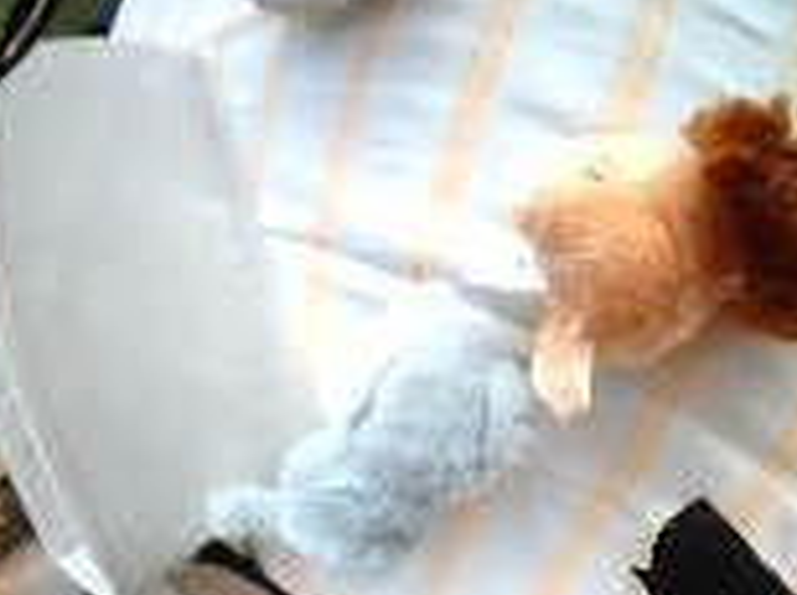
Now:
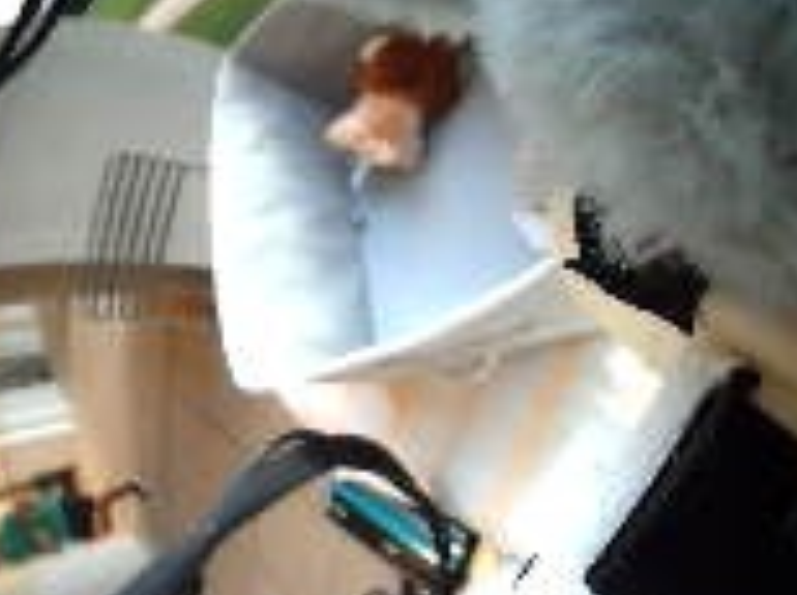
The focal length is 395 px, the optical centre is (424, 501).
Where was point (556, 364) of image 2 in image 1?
hidden
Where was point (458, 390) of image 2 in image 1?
hidden
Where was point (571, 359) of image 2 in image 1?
hidden
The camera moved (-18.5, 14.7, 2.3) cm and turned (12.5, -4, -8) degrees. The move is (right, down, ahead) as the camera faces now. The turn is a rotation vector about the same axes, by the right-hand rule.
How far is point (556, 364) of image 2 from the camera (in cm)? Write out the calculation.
Same point in image 1: hidden, so can't triangulate
Depth: about 28.4 cm
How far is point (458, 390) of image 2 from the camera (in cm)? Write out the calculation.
Same point in image 1: hidden, so can't triangulate
Depth: about 33.7 cm
